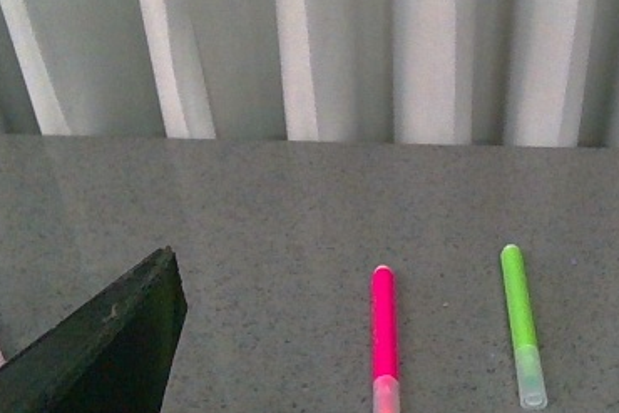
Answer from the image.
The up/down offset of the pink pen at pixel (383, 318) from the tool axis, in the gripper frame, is 261 mm down.
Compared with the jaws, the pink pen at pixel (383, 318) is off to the left.
